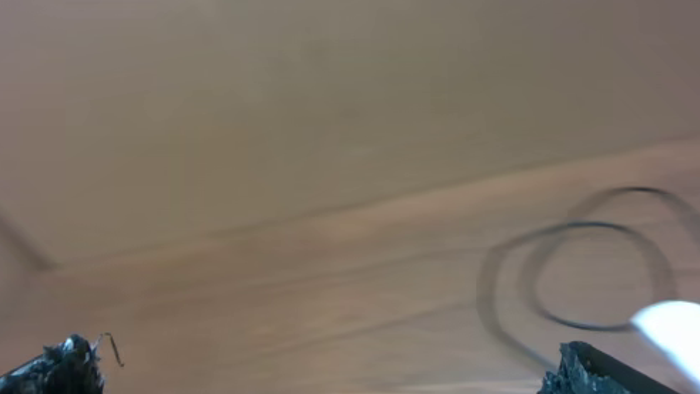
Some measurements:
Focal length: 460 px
### Distance from camera to the spot at pixel (422, 356): does it exceed 35 cm? (yes/no)
Yes

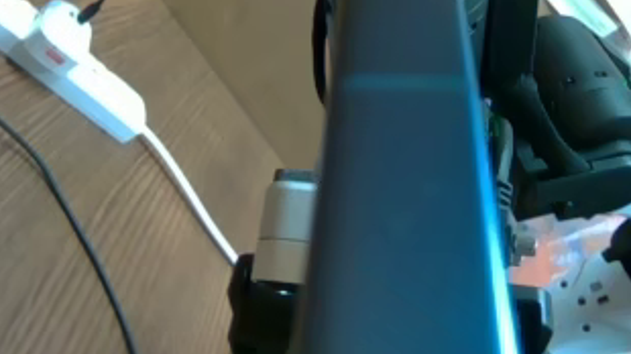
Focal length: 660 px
### Distance from camera to the spot at pixel (513, 173): does it exceed 60 cm? (yes/no)
No

